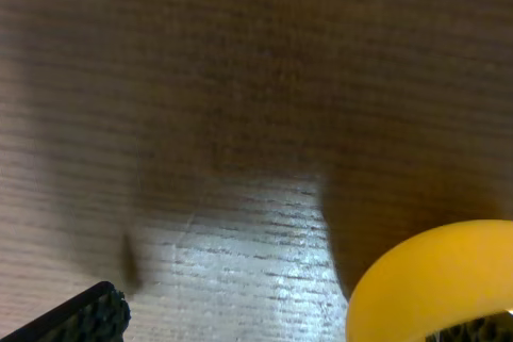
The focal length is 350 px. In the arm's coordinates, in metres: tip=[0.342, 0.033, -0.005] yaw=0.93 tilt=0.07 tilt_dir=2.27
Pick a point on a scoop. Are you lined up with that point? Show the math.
Scoop: pixel (442, 275)
Going straight down, the gripper lands at: (271, 288)
Offset right in the image: about 0.034 m
Offset up in the image: about 0.025 m
Image right, in the arm's axes = (cos(yaw), sin(yaw)) = (cos(0.93), sin(0.93)) = (0.598, 0.802)
Image up, in the arm's axes = (-sin(yaw), cos(yaw)) = (-0.802, 0.598)
Move = offset right * image right + offset up * image up = 0.034 * (0.598, 0.802) + 0.025 * (-0.802, 0.598) = (0.000, 0.042) m
Goal = tip + move = (0.342, 0.033) + (0.000, 0.042) = (0.342, 0.075) m
Length of the move = sqrt(0.000^2 + 0.042^2) = 0.042 m
Lined up (within 0.02 m)? 0.042 >= 0.02, so no
